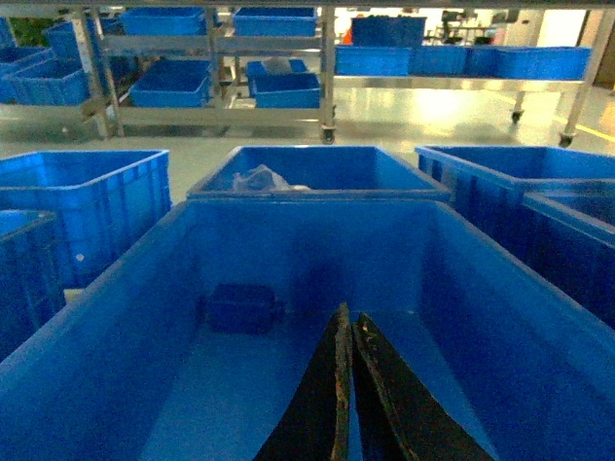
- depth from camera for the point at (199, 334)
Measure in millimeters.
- Roughly 484 millimeters.
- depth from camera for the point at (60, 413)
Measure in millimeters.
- Roughly 216 millimeters.
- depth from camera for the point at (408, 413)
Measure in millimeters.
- Roughly 64 millimeters.
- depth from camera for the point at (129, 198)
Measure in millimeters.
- Roughly 726 millimeters.
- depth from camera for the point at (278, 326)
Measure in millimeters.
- Roughly 499 millimeters.
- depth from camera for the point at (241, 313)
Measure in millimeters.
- Roughly 475 millimeters.
